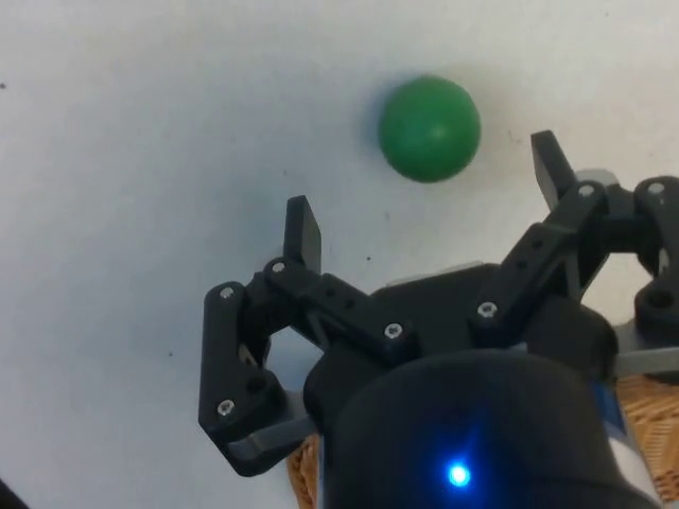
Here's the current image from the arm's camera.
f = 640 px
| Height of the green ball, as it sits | 1.6 inches |
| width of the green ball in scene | 1.6 inches |
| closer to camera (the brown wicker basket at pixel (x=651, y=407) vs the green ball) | The green ball |
